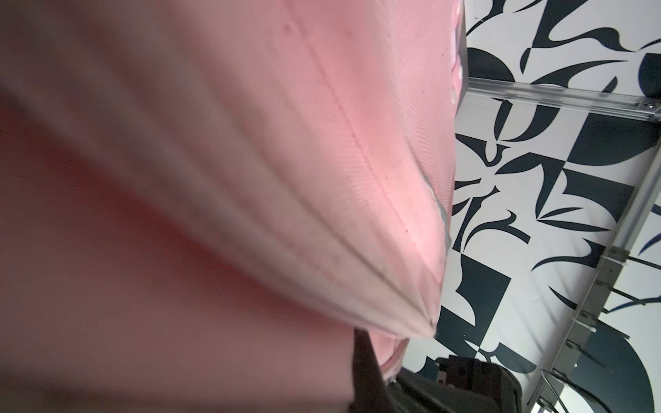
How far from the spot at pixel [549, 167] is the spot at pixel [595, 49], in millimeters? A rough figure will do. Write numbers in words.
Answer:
Two hundred sixty-three millimetres
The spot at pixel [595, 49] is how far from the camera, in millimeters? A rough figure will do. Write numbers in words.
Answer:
Four hundred eighty-seven millimetres
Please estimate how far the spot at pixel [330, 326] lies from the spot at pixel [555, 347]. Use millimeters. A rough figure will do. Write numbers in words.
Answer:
Eight hundred six millimetres
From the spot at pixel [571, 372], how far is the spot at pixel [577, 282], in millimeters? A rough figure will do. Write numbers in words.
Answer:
One hundred ninety-seven millimetres
